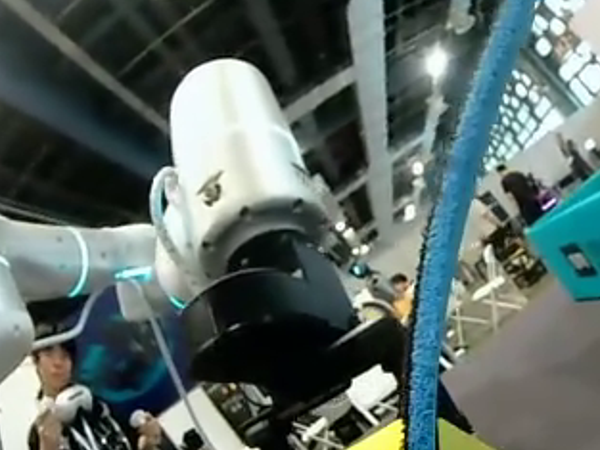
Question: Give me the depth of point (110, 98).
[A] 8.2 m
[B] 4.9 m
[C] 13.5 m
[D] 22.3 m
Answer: [B]

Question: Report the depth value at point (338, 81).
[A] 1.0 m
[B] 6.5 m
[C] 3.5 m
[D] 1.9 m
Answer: [B]

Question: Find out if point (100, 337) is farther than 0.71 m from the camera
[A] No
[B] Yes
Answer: [B]

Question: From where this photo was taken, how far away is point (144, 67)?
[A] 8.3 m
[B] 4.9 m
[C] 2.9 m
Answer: [B]

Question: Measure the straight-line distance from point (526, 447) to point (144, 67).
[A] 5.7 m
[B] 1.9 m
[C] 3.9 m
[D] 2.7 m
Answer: [A]

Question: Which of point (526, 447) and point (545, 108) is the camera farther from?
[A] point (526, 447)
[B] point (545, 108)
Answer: [B]

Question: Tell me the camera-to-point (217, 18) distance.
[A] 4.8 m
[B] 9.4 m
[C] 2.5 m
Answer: [A]

